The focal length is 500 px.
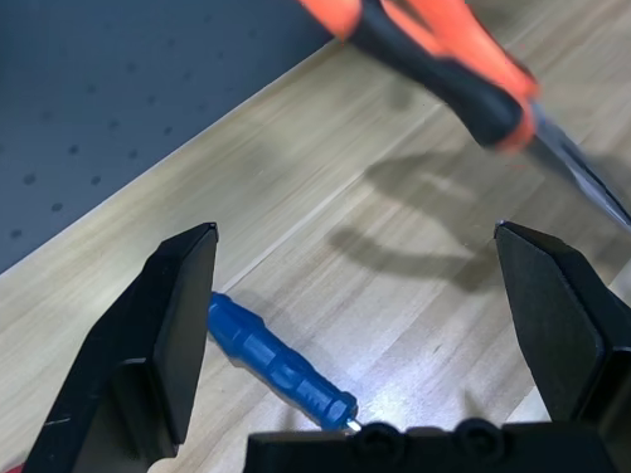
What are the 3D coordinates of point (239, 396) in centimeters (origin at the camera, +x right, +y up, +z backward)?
(-3.4, -7.3, -22.7)

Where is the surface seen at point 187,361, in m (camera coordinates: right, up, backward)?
(-0.025, -0.025, -0.100)

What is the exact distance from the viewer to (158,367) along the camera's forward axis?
8.2 centimetres

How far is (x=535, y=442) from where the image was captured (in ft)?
0.197

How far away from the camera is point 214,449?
0.710 feet

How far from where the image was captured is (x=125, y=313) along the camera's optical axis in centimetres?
8.9

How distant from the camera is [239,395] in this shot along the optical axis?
0.747 ft

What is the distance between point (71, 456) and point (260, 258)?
19.8 cm

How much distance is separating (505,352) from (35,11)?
24.5cm

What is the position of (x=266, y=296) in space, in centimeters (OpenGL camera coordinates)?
(-2.5, -3.0, -25.2)

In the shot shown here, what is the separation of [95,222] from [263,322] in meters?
0.122

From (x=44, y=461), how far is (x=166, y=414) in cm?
2.5

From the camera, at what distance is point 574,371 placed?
0.087 meters

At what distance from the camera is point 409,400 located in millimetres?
216

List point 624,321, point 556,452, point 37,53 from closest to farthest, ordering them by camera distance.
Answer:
point 556,452
point 624,321
point 37,53

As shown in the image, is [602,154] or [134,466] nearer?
[134,466]

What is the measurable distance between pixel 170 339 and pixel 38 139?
18.7cm

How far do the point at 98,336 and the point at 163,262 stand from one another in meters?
0.022

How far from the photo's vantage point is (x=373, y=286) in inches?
9.75

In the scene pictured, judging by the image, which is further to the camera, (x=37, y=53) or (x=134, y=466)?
(x=37, y=53)

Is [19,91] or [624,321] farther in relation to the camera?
[19,91]

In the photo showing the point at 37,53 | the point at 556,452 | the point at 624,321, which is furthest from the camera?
the point at 37,53

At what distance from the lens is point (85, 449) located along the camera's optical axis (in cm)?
6.8
